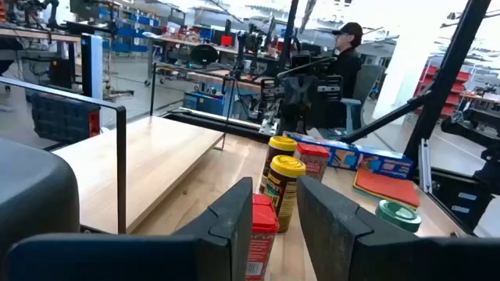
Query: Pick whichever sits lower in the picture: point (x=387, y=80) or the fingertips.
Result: the fingertips
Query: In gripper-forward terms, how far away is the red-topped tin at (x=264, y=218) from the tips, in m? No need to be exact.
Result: 0.13 metres
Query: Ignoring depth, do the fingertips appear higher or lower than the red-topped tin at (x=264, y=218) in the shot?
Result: higher
